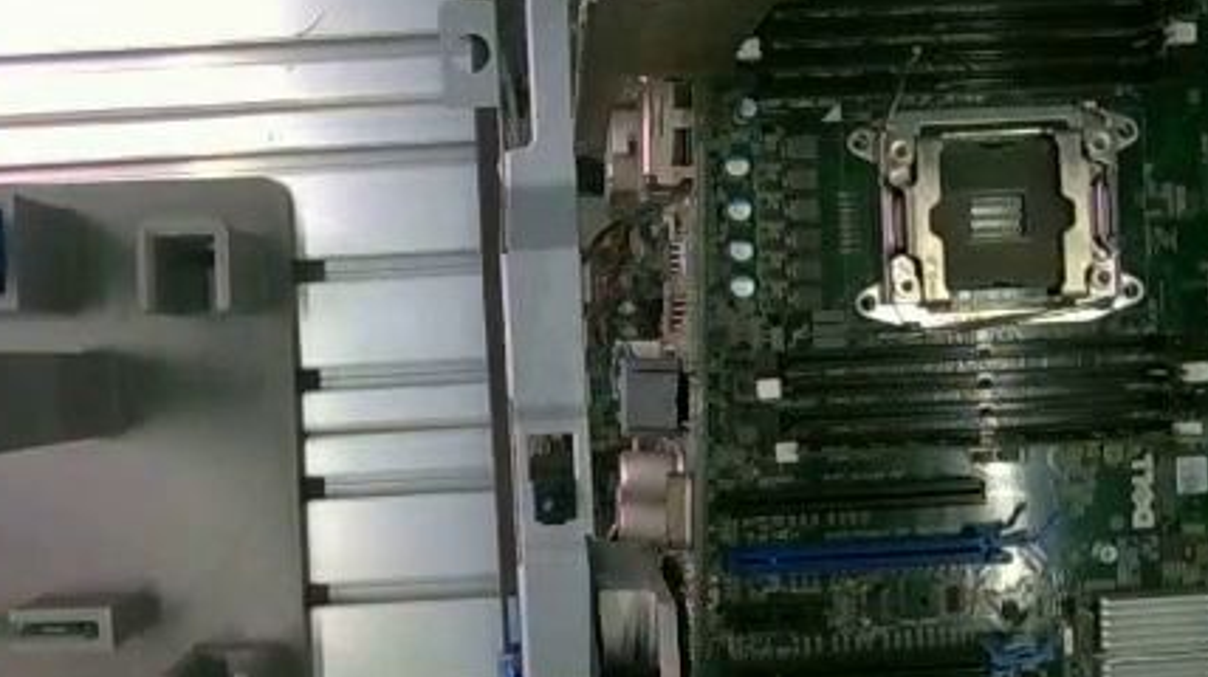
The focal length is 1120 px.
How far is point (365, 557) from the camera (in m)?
0.412
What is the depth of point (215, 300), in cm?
38.7
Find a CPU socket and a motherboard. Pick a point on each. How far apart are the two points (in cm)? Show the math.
CPU socket: pixel (1000, 193), depth ~ 38.5 cm
Motherboard: pixel (1037, 246), depth ~ 38.6 cm
Offset in the image plane ~ 2.3 cm
Depth offset = 38.6 - 38.5 = 0.1 cm
Total distance = sqrt(offset in the image plane**2 + depth offset**2) = sqrt(2.3**2 + 0.1**2) = 2.3 cm
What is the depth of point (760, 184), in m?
0.386
